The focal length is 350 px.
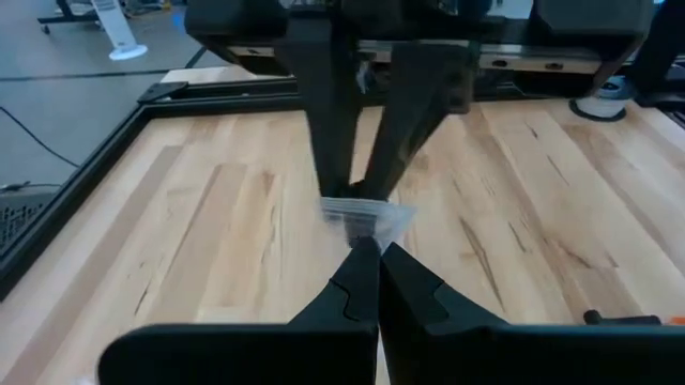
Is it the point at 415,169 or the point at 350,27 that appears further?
the point at 415,169

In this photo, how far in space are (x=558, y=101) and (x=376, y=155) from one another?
47.0 cm

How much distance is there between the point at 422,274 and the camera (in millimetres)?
78

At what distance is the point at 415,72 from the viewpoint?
0.13 m

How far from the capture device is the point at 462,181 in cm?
38.1

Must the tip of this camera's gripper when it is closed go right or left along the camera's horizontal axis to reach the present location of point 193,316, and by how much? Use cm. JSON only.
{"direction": "left", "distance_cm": 13.5}

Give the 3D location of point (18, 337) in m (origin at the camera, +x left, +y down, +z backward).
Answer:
(0.264, 0.115, -0.278)

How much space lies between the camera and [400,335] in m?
0.07

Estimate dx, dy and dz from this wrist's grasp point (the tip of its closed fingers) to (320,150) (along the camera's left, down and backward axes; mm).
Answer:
(21, -39, -40)

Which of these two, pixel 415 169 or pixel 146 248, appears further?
pixel 415 169

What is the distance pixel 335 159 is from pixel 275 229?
0.706 feet

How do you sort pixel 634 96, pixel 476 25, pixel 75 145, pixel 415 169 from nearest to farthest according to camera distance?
pixel 476 25
pixel 415 169
pixel 634 96
pixel 75 145

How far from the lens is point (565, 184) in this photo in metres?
0.37

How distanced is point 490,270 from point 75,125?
8.463 ft

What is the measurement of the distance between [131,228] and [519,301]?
0.38 meters

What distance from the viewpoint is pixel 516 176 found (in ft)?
1.25

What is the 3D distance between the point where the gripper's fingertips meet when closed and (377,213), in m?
0.03

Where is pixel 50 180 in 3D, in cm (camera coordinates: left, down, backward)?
(145.8, -7.8, -169.6)

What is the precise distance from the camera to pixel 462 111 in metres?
0.16

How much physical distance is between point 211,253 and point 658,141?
0.52 meters

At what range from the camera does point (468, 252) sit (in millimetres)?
311

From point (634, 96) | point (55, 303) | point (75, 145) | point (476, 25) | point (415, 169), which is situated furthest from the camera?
point (75, 145)

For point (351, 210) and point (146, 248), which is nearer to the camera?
point (351, 210)

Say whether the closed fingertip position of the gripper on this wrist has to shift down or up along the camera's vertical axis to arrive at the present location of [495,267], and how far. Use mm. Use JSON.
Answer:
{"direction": "down", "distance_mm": 43}

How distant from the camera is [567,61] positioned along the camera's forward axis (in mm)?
129

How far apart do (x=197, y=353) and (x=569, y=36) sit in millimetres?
135

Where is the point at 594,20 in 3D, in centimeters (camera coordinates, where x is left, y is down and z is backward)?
(-7.8, -5.5, -10.8)
